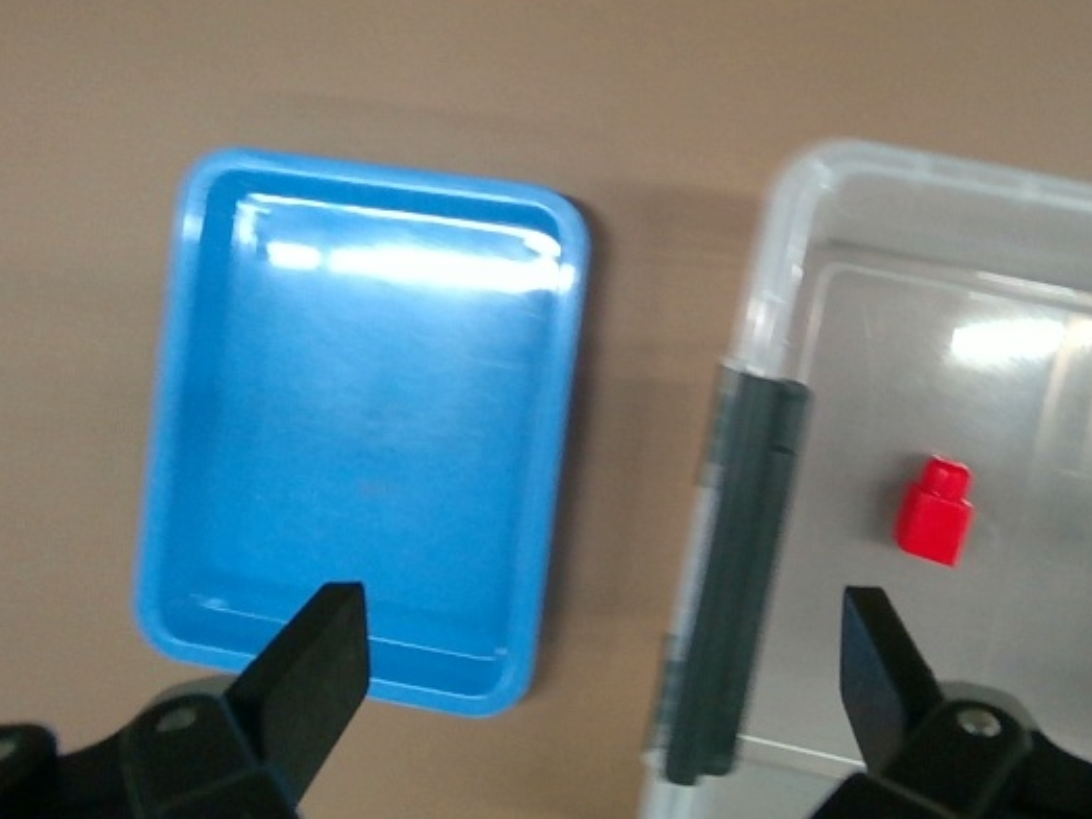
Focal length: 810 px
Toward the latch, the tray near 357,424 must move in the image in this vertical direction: down.
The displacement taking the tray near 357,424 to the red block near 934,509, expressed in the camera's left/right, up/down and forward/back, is 35.7 cm to the right, 4.1 cm down and 6.9 cm back.
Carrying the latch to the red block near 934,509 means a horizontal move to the right in the frame.
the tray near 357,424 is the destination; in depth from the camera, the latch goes farther
